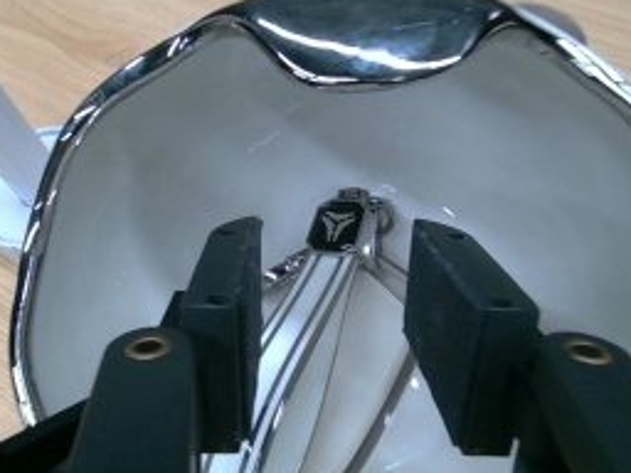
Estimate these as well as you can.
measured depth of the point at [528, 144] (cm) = 12.4
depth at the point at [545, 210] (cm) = 13.2
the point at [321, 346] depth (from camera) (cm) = 12.6
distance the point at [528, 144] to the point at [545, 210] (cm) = 1.8
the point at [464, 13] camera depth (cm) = 9.2
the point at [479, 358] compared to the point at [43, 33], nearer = point at [479, 358]
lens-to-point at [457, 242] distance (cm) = 9.5
